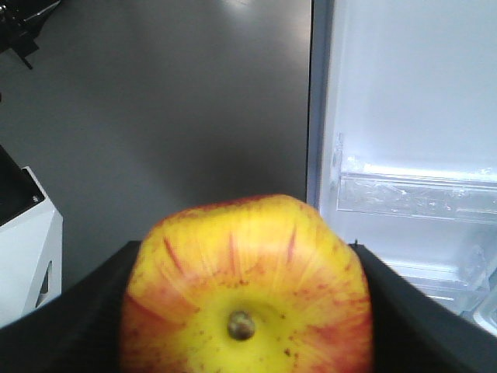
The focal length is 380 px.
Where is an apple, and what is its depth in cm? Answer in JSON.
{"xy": [244, 285], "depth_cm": 8.8}
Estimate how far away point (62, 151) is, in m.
1.670
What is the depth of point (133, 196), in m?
1.596
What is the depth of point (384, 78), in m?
0.471
